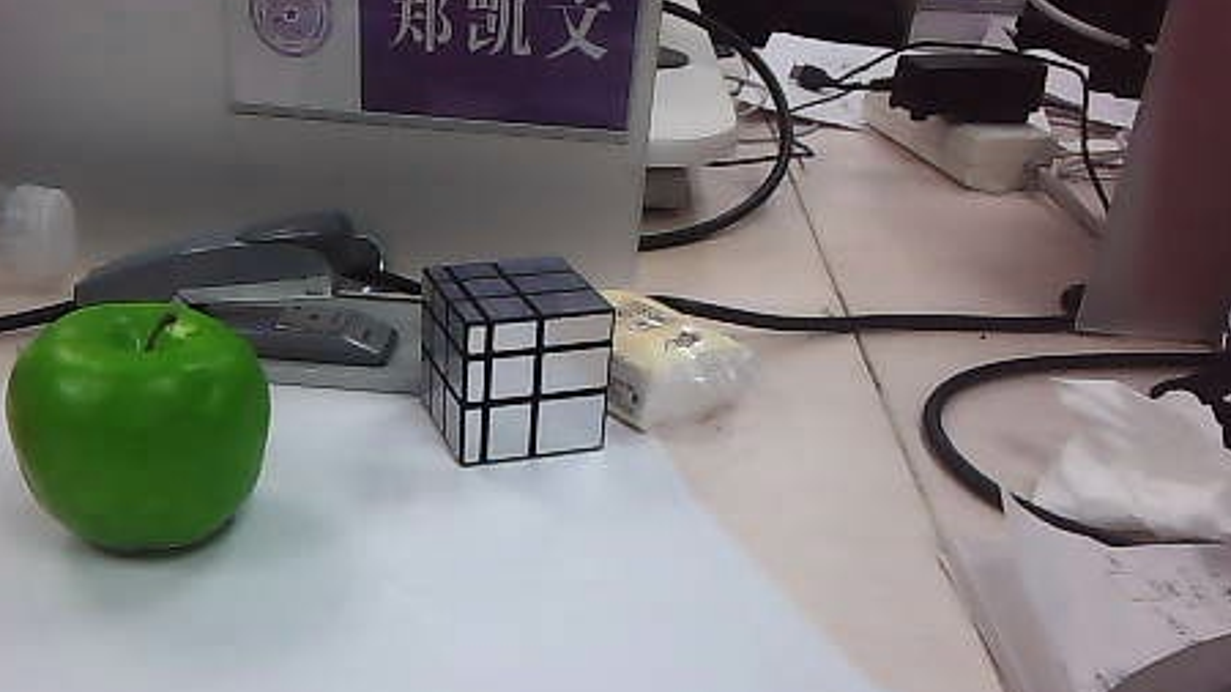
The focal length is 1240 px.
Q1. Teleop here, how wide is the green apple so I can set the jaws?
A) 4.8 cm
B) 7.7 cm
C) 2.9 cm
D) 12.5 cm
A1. B

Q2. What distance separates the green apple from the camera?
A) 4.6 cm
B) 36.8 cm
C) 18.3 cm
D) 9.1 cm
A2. B

